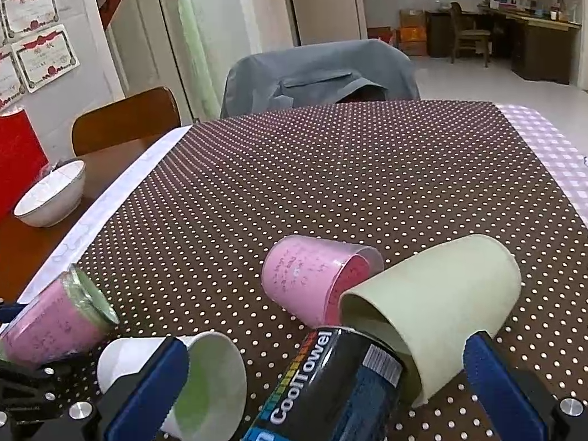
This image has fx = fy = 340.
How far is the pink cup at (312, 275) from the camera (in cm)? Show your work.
Actual size ≈ 6.4 cm
Edge pixels: (286, 312), (339, 241)
Size in pixels = √((339 − 286)² + (312 − 241)²) = 89 px
Depth = focal length × actual size ÷ size in pixels = 340 × 6.4 ÷ 89 = 24.4 cm
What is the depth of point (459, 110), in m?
0.577
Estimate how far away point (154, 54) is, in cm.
192.6
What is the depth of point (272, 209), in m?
0.393
